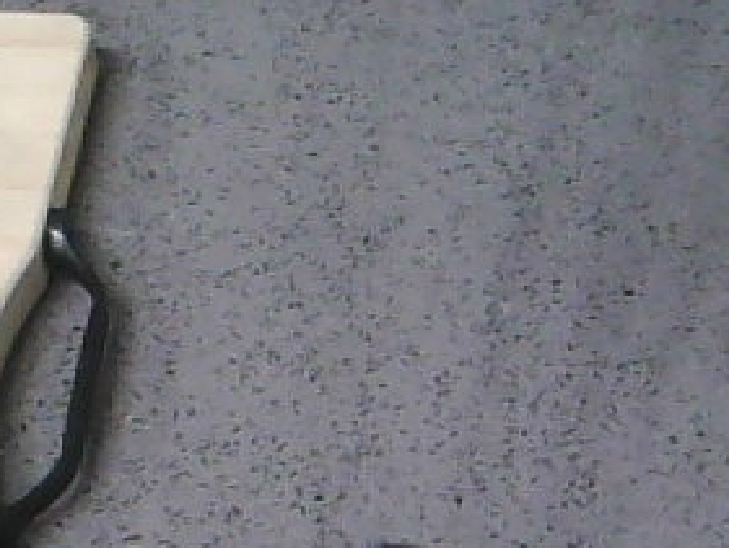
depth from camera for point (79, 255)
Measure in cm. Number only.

35.6

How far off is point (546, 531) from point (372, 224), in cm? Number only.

11.0

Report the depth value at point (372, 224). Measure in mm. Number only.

378

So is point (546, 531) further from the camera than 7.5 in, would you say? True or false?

true

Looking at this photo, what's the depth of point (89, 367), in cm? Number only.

33.2

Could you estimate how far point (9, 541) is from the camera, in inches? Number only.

11.8

